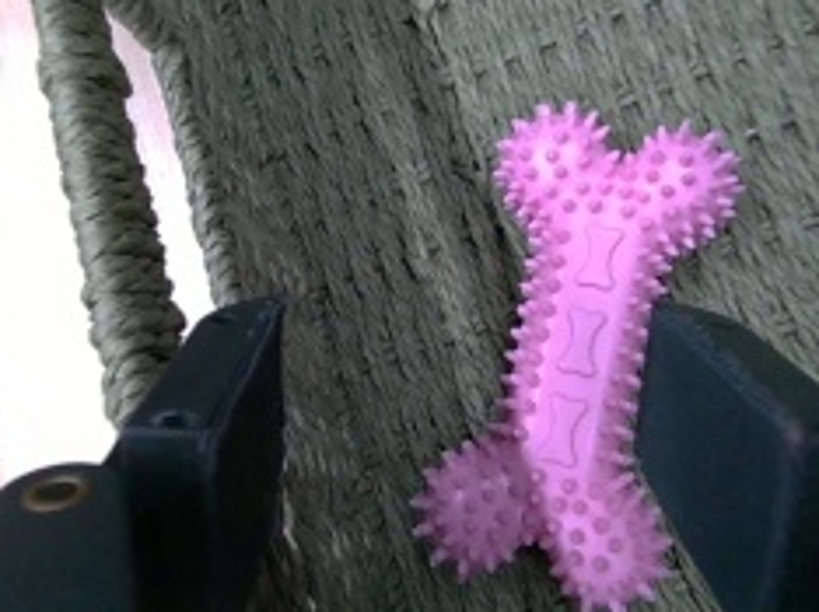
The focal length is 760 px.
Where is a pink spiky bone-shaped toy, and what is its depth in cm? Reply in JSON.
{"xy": [617, 211], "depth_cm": 18.0}
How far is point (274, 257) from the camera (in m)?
0.189
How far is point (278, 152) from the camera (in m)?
0.232
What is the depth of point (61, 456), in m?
0.235
